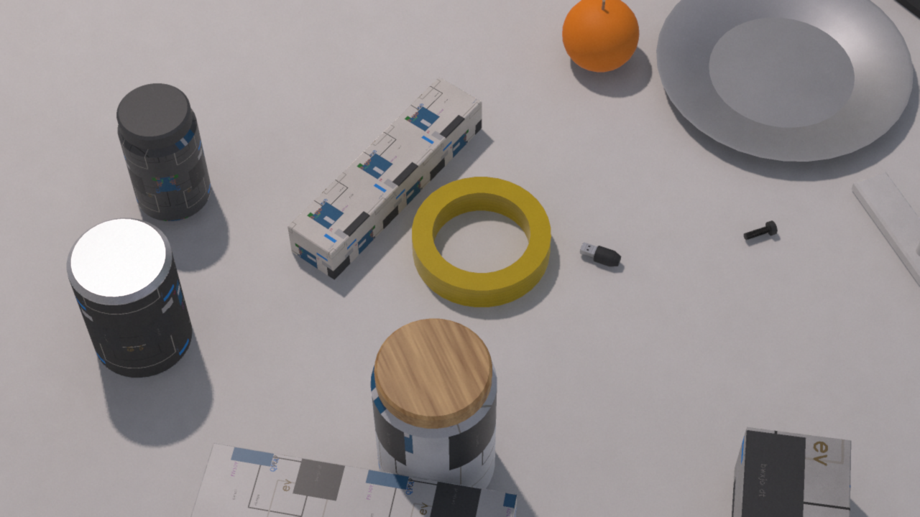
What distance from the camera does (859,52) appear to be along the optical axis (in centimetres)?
138.2

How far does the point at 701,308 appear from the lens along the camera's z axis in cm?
124.6

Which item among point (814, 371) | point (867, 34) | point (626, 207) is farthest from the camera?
point (867, 34)

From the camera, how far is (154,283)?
1131mm

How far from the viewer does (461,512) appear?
108.4cm

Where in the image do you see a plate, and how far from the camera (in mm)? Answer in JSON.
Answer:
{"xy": [785, 74], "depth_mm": 1373}

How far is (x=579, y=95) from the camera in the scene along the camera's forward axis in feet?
4.48

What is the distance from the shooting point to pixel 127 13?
1.42m

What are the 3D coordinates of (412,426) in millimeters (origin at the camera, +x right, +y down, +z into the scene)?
(-31, 109, 1051)

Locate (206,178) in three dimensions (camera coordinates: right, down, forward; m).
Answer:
(-0.200, -0.063, 1.284)

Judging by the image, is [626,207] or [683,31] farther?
[683,31]

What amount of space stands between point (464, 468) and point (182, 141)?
33.8 centimetres

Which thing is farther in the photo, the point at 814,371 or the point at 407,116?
the point at 407,116

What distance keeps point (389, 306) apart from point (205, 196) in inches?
6.96

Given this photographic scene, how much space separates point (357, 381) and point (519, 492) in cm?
15.0

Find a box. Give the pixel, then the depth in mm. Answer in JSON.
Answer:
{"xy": [385, 178], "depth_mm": 1273}

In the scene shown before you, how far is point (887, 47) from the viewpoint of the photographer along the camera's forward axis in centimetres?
137.6

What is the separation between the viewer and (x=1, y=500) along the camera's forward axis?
3.797 ft

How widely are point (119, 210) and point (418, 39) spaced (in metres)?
0.30
